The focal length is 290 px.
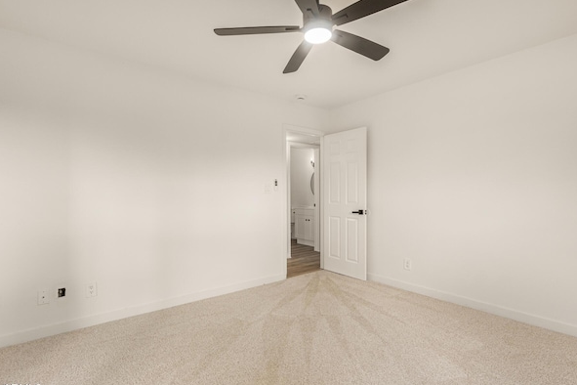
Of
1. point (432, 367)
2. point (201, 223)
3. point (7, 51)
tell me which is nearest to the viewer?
point (432, 367)

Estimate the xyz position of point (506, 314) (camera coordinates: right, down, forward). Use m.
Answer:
(2.07, 1.16, 2.74)

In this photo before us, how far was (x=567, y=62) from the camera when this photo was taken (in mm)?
2481

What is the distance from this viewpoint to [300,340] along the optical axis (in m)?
2.30

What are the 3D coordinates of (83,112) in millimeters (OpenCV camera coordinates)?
(-1833, -709, 2567)

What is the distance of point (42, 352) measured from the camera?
6.92 ft

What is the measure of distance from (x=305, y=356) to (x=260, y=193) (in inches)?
83.0

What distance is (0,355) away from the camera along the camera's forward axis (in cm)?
206

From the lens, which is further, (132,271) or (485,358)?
(132,271)

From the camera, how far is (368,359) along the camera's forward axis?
203 cm

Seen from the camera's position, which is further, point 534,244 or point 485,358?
point 534,244

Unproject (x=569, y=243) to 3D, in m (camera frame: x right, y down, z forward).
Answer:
(2.36, 0.43, 2.44)

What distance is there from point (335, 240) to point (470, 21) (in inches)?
116

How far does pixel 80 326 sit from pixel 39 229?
3.02 feet

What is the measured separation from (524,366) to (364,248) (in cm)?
205

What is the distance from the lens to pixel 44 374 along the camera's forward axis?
1.85 m

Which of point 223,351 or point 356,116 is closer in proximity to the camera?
point 223,351

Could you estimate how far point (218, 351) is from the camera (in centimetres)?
213

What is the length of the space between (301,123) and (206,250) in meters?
2.21

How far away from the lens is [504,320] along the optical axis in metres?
2.66

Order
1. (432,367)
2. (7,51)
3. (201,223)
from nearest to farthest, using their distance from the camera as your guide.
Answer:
(432,367) < (7,51) < (201,223)

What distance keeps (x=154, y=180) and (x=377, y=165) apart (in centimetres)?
274

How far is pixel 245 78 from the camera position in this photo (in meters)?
3.27
